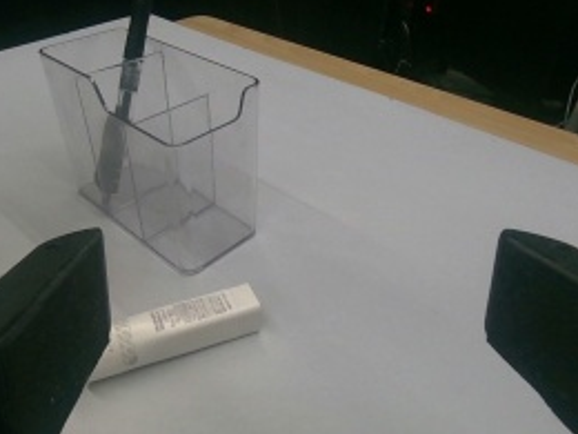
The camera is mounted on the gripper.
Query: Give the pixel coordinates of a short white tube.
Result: [183, 326]
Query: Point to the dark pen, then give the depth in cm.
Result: [127, 79], 28.2 centimeters
